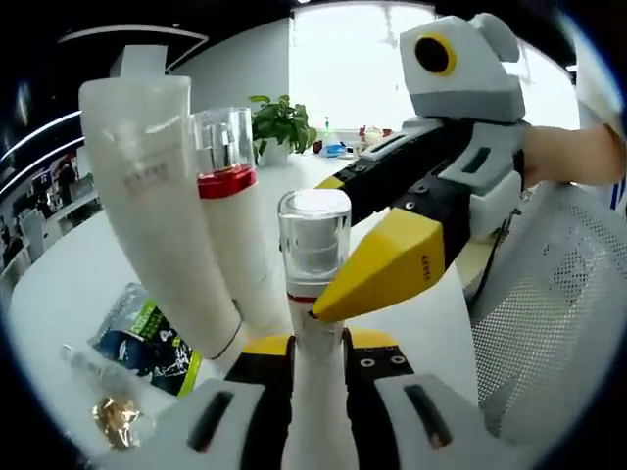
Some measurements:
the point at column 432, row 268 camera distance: 60 millimetres
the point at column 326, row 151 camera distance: 1059 millimetres
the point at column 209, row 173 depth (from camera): 98 millimetres
